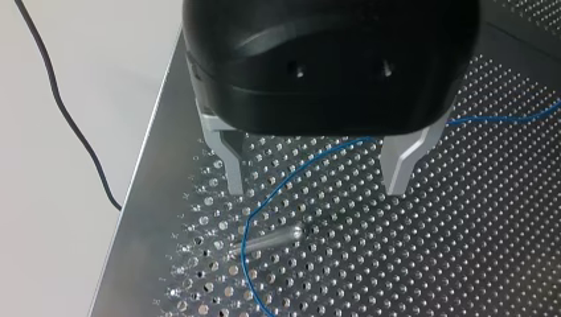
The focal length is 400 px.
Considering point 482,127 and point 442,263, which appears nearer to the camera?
point 442,263

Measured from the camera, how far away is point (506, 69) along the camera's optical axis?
635 millimetres

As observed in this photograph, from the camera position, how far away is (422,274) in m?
0.480

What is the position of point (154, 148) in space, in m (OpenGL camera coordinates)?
(-0.129, 0.022, -0.396)

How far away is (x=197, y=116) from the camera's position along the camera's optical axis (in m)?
0.421

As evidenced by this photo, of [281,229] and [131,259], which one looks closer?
[131,259]

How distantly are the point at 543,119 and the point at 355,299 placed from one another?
1.460 feet

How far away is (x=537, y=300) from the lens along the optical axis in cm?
53.9

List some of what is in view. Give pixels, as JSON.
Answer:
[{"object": "blue cable", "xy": [301, 168]}]

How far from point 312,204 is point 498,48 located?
0.431 m

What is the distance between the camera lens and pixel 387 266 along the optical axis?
0.469 meters

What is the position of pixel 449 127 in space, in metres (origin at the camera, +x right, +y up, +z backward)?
(0.226, 0.060, -0.557)

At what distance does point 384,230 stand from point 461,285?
0.126 meters

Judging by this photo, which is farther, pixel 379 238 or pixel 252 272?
pixel 379 238

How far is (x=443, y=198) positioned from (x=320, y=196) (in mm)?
176

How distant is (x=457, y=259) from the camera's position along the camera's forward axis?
1.657ft

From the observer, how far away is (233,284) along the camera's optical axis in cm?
39.3

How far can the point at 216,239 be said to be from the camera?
39.7 centimetres
